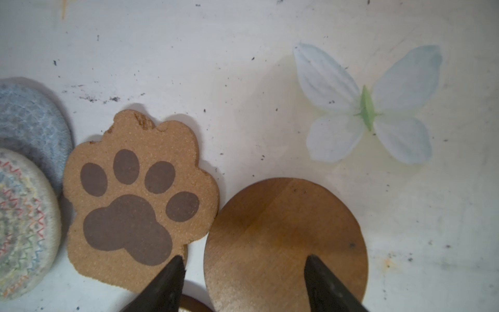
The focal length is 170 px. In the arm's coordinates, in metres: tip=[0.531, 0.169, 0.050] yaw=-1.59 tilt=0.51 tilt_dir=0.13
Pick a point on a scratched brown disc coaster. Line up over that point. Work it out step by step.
Scratched brown disc coaster: pixel (284, 220)
Where the gripper would land: (245, 245)
Offset right in the picture ≈ 0.027 m
Offset up in the picture ≈ 0.017 m
Picture right, in the arm's axes = (cos(yaw), sin(yaw)) = (cos(-1.59), sin(-1.59)) = (-0.019, -1.000)
Picture up, in the arm's axes = (-sin(yaw), cos(yaw)) = (1.000, -0.019)
Move = offset right · picture right + offset up · picture up = 0.027 · (-0.019, -1.000) + 0.017 · (1.000, -0.019) = (0.016, -0.027) m
Target = tip + move = (0.531, 0.169) + (0.016, -0.027) = (0.547, 0.142) m
Length of the move = √(0.016² + (-0.027)²) = 0.031 m
Lined up to begin with (within 0.02 m)? 0.031 ≥ 0.02, so no
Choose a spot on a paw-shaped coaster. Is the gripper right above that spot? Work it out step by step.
Paw-shaped coaster: pixel (143, 196)
Where the gripper would land: (245, 245)
Offset right in the picture ≈ -0.076 m
Offset up in the picture ≈ 0.031 m
Picture right, in the arm's axes = (cos(yaw), sin(yaw)) = (cos(-1.59), sin(-1.59)) = (-0.019, -1.000)
Picture up, in the arm's axes = (-sin(yaw), cos(yaw)) = (1.000, -0.019)
Move = offset right · picture right + offset up · picture up = -0.076 · (-0.019, -1.000) + 0.031 · (1.000, -0.019) = (0.032, 0.075) m
Target = tip + move = (0.531, 0.169) + (0.032, 0.075) = (0.563, 0.244) m
Length of the move = √(0.032² + 0.075²) = 0.082 m
Lined up (within 0.02 m)? 0.082 ≥ 0.02, so no
